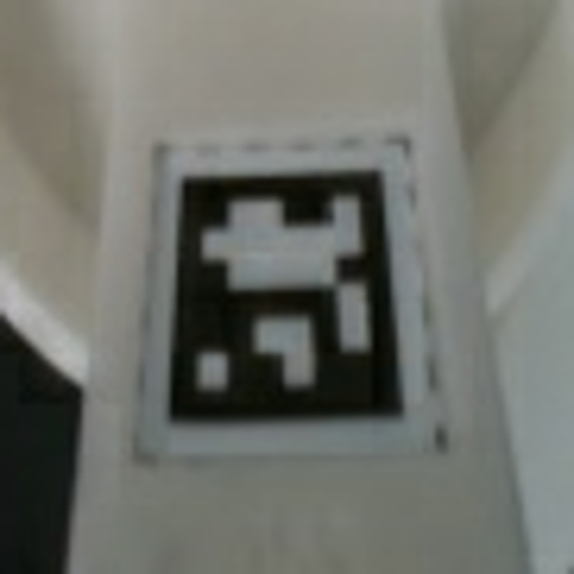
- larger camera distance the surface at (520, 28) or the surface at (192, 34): surface at (520, 28)
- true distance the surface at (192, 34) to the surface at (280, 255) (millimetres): 21
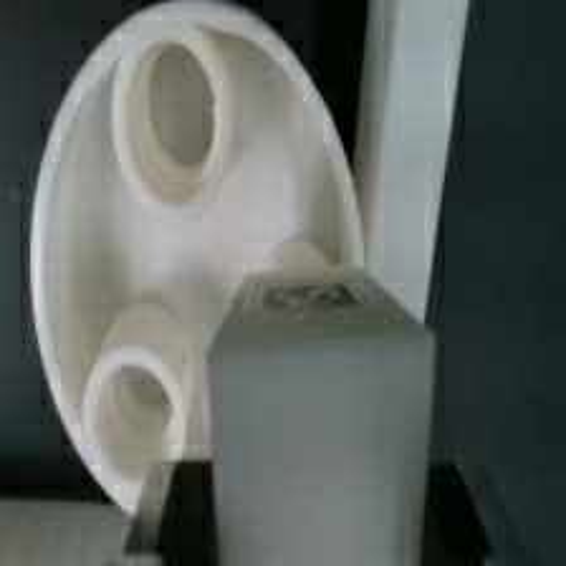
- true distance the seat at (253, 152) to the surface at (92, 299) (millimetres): 65
